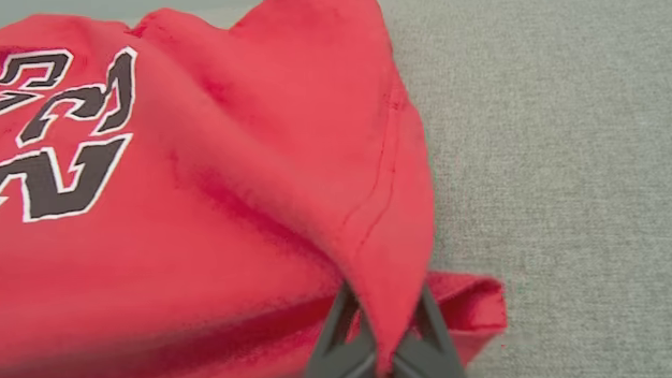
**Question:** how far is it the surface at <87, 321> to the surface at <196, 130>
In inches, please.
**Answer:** I get 3.0 in.

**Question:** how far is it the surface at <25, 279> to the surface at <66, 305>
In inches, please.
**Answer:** I get 1.1 in.

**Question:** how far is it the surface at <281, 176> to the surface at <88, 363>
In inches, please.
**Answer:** I get 3.2 in.

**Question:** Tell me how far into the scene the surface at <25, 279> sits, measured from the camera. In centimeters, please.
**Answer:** It's roughly 18.1 cm from the lens.

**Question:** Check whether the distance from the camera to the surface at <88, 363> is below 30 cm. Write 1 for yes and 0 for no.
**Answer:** 1

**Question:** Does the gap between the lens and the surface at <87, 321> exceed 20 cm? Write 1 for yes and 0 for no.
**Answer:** 0

